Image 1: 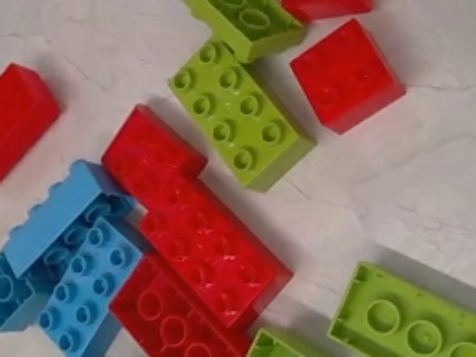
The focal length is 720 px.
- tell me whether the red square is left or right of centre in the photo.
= right
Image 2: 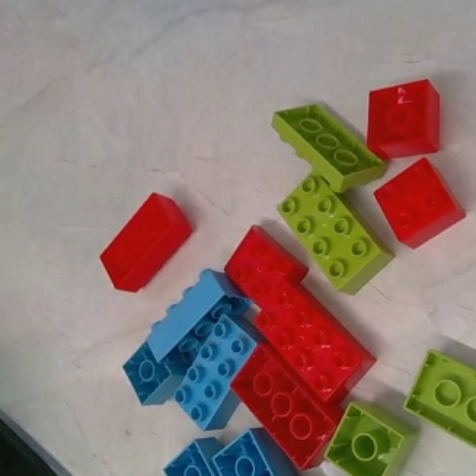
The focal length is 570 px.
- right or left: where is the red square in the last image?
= right
